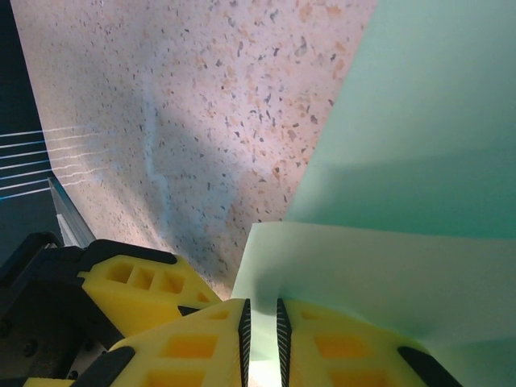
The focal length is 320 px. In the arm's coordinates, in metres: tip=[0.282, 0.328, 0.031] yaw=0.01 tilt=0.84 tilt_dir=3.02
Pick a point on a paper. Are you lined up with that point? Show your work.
Paper: pixel (443, 290)
Spot straight below the gripper: (273, 307)
Gap right in the image ~ 0.040 m
Gap up in the image ~ 0.022 m
Image right, in the arm's axes = (cos(yaw), sin(yaw)) = (cos(0.01), sin(0.01)) = (1.000, 0.010)
Image up, in the arm's axes = (-sin(yaw), cos(yaw)) = (-0.010, 1.000)
Move = gap right * image right + gap up * image up = 0.040 * (1.000, 0.010) + 0.022 * (-0.010, 1.000) = (0.040, 0.022) m
Goal = tip + move = (0.282, 0.328) + (0.040, 0.022) = (0.322, 0.350) m
Length of the move = sqrt(0.040**2 + 0.022**2) = 0.046 m
Lined up (within 0.02 m)? 0.046 >= 0.02, so no
